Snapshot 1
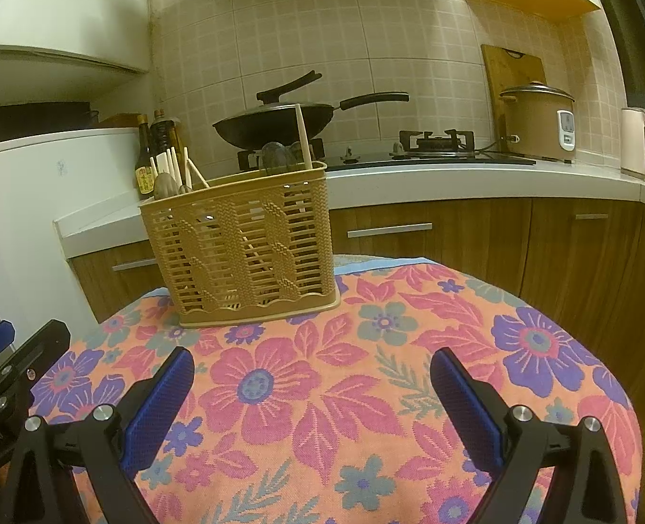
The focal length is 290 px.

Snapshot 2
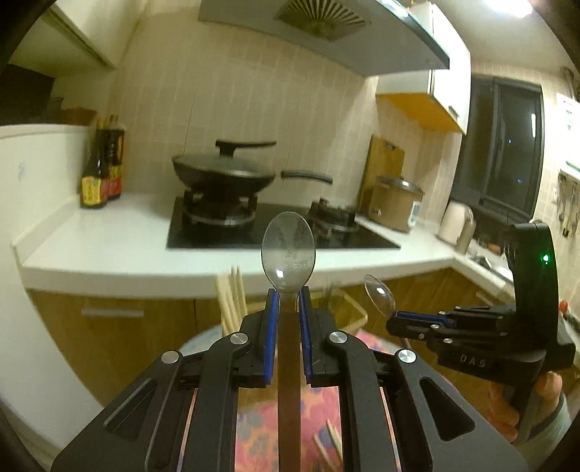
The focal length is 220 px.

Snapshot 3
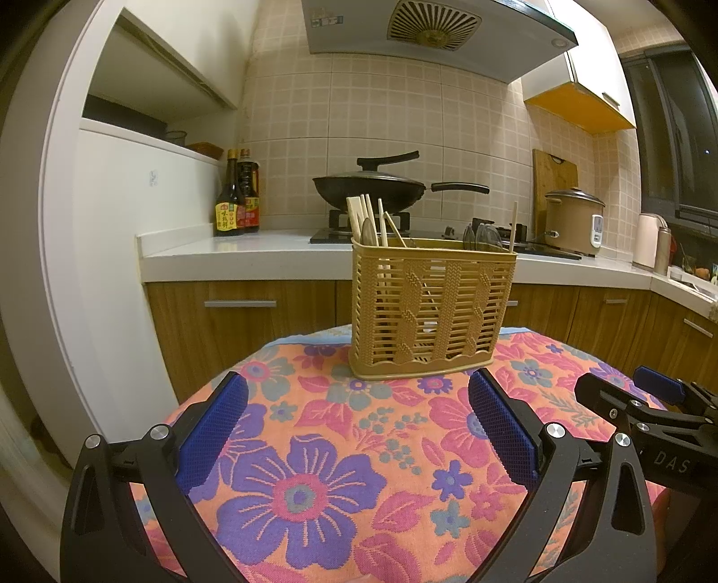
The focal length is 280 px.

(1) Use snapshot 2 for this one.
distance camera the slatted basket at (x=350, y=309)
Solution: roughly 12.2 inches
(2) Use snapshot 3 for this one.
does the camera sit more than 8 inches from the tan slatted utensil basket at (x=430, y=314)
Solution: yes
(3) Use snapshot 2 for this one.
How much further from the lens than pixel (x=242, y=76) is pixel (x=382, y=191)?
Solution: roughly 10.6 inches
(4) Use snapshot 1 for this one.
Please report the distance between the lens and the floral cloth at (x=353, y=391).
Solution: roughly 7.9 inches
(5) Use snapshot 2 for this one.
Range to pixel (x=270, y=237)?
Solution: roughly 5.7 inches
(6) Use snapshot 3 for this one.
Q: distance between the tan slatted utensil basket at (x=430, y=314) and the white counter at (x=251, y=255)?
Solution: roughly 12.2 inches
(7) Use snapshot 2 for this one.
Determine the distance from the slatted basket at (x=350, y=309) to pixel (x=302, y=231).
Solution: roughly 8.4 inches
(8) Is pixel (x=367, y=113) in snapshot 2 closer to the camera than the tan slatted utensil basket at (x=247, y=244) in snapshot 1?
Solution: no
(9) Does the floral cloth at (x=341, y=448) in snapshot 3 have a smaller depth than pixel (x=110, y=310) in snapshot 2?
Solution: yes
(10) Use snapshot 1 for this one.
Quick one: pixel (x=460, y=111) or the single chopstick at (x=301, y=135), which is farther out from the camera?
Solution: pixel (x=460, y=111)
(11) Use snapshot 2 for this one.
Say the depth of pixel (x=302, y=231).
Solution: roughly 5.7 inches
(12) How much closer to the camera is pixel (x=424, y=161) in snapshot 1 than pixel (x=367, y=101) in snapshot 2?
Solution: 18.9 inches
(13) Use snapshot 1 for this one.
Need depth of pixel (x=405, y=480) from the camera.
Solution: roughly 5.1 inches
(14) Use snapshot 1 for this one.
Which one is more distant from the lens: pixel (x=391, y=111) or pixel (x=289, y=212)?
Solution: pixel (x=391, y=111)
